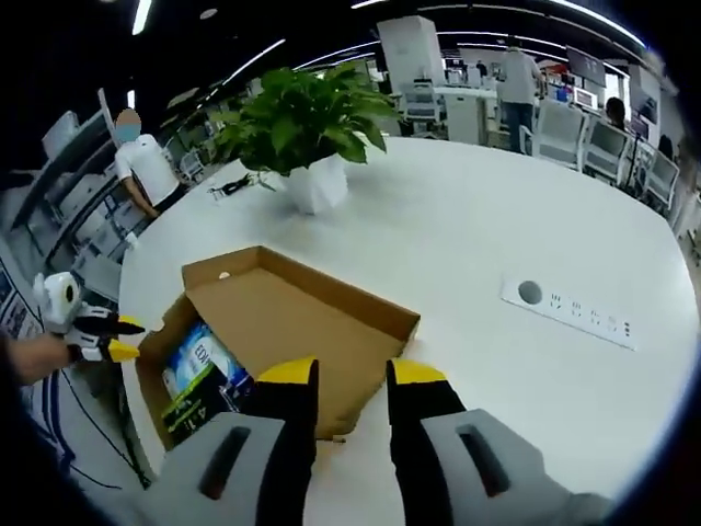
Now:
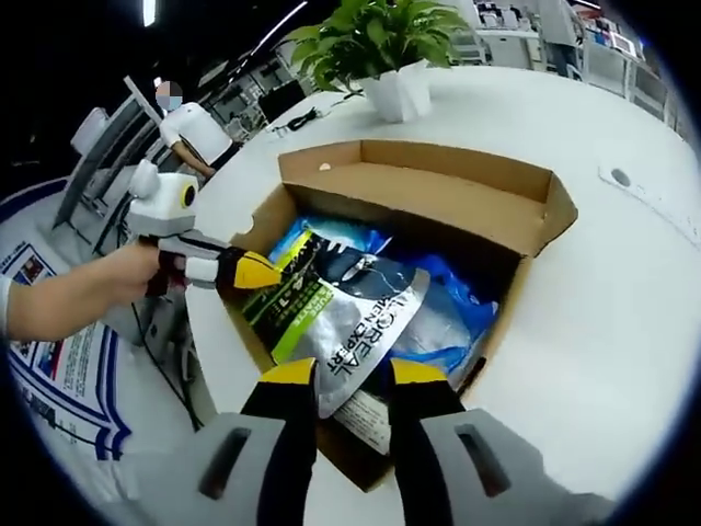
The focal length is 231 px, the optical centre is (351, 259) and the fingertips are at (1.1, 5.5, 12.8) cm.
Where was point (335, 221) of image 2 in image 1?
[218, 341]
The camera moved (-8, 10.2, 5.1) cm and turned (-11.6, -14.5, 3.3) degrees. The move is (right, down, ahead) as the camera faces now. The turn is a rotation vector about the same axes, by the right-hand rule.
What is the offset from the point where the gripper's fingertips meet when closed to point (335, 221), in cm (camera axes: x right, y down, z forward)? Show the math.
Match in image 1: (218, 341)
Lens distortion: too large to triangulate
Depth ≈ 26.1 cm
Right of the camera = (x - centre x) × depth / focal length = (335 - 351) × 26.1 / 231 = -1.8 cm
Down from the camera = (y - centre y) × depth / focal length = (221 - 259) × 26.1 / 231 = -4.3 cm
From the fingertips = (right, down, depth) - fingertips = (-1.8, -4.3, 26.1) - (1.1, 5.5, 12.8) = (-2.9, -9.8, 13.3) cm
Would the fingertips close on that exact spot? no
